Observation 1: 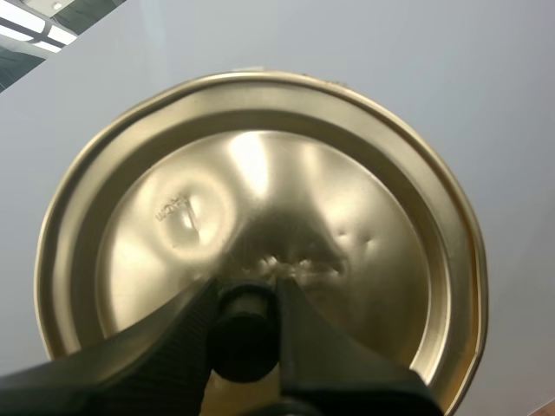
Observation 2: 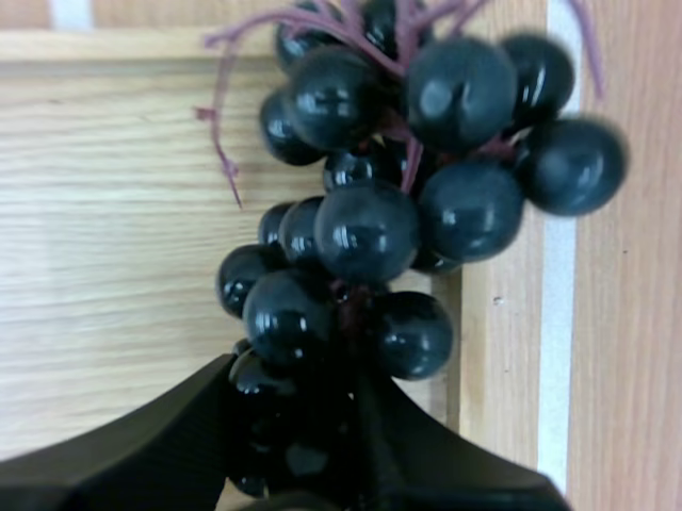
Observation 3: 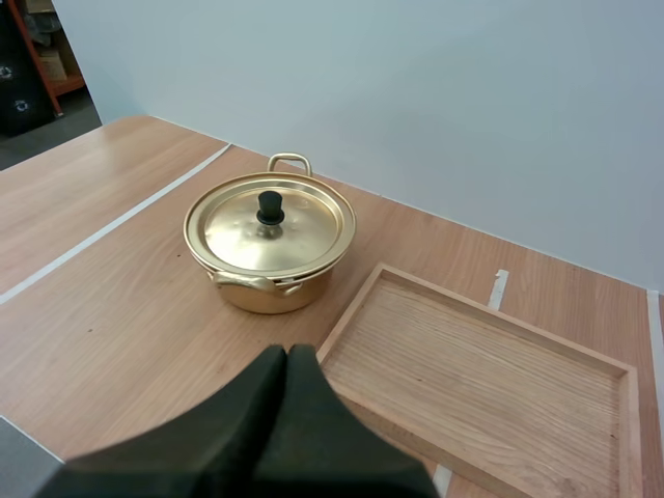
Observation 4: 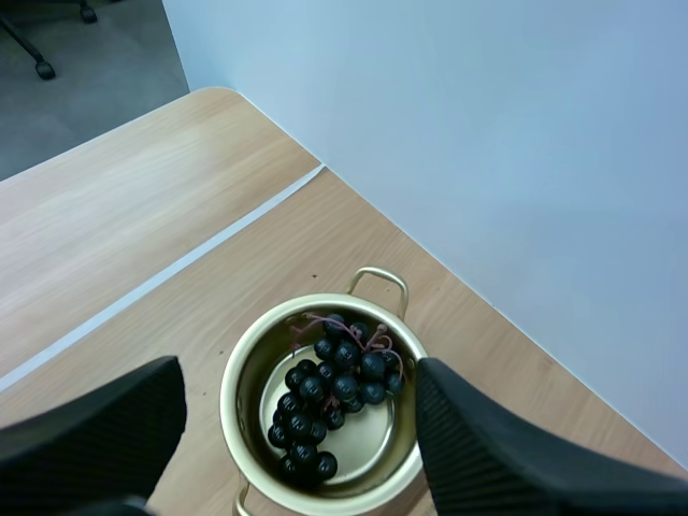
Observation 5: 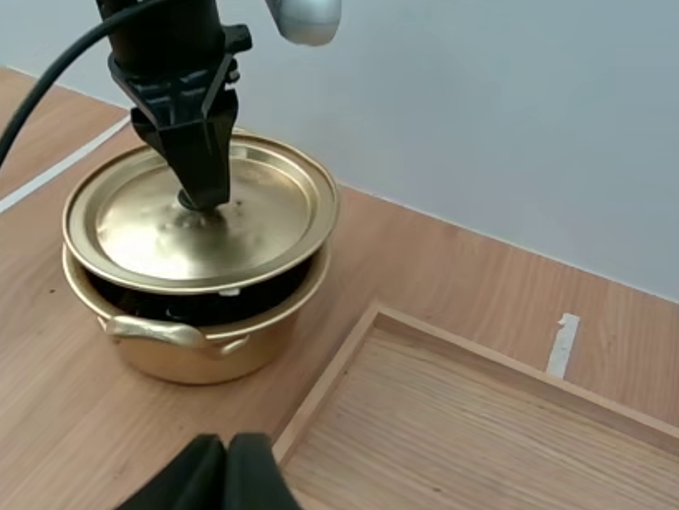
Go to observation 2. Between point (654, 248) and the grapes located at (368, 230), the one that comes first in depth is the grapes located at (368, 230).
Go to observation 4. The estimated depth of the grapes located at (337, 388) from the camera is 0.336 m.
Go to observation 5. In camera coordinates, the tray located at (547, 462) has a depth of 0.379 m.
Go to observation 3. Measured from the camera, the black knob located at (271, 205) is 0.387 m away.
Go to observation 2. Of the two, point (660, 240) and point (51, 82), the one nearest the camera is point (51, 82).
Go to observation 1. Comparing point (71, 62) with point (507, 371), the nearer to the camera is point (71, 62).
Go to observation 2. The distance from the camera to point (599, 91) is 0.141 m.
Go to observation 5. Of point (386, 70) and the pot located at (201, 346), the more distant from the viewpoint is point (386, 70).
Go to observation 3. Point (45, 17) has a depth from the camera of 2.074 m.
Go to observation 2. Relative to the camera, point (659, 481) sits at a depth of 0.166 m.
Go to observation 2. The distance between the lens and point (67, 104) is 0.129 m.
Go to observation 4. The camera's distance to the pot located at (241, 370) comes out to 0.324 m.
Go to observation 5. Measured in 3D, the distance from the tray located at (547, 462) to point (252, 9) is 0.403 m.
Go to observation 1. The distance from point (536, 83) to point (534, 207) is 0.153 m.
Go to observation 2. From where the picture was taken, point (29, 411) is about 0.146 m away.
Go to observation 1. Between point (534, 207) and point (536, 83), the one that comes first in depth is point (536, 83).
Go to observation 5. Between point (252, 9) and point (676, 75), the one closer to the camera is point (676, 75).
